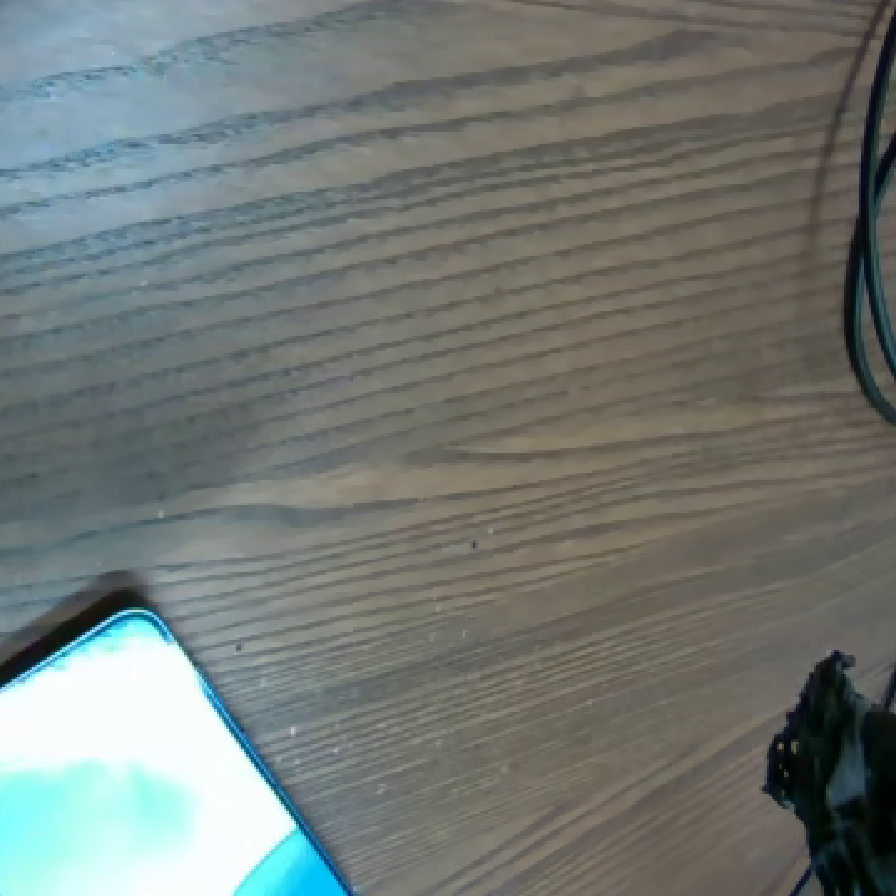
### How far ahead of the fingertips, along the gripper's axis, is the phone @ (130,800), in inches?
3.3

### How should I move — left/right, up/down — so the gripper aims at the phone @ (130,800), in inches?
left by 2.4; down by 4.3

